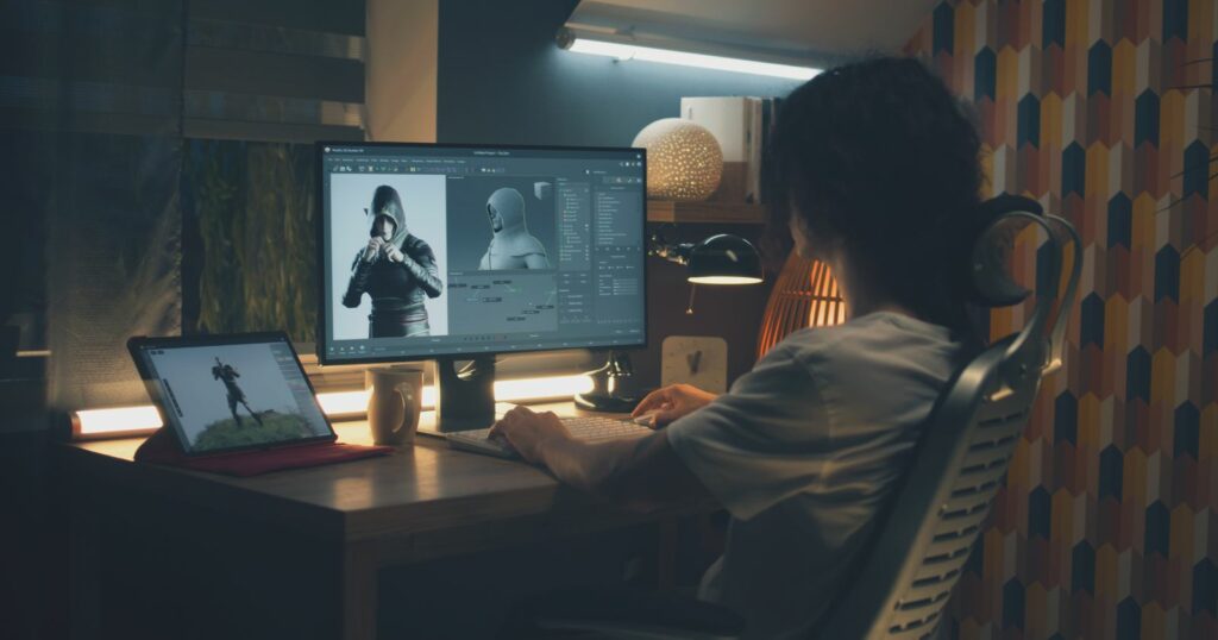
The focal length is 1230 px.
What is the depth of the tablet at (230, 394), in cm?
180.0
